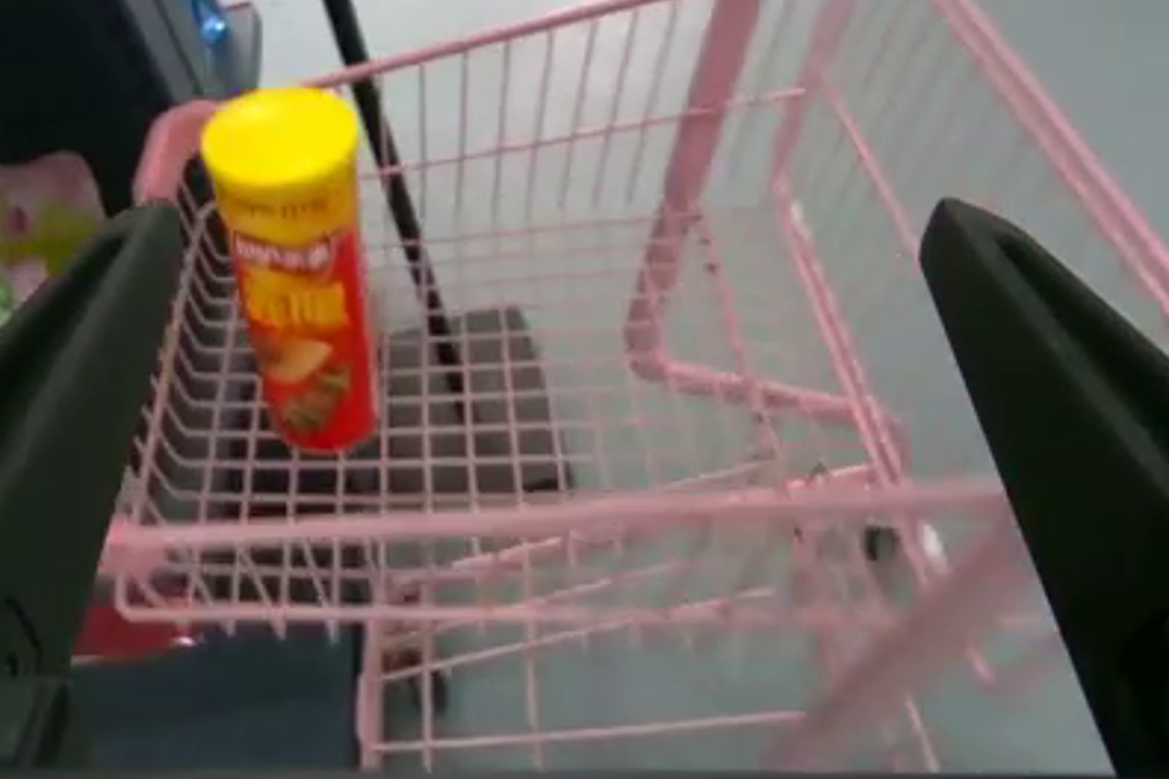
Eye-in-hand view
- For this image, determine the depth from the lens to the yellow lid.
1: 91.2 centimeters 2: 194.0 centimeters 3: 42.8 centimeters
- 3
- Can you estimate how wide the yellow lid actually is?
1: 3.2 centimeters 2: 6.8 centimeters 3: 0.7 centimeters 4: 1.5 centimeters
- 2
